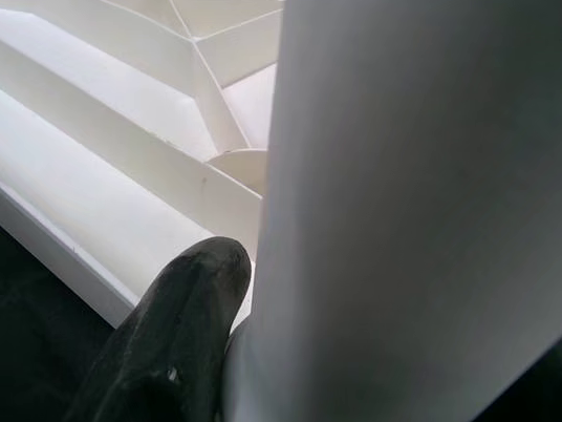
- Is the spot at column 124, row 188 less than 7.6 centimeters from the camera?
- No.
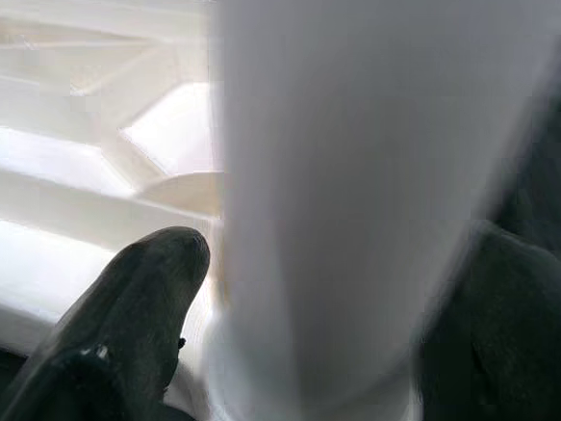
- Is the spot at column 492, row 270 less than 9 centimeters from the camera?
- Yes.
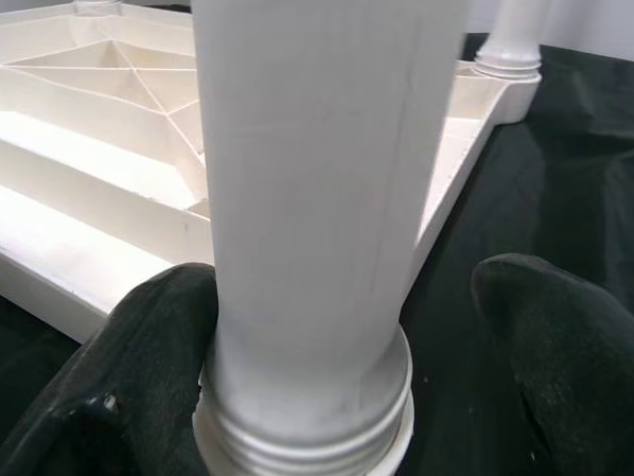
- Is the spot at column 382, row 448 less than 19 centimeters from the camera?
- Yes.
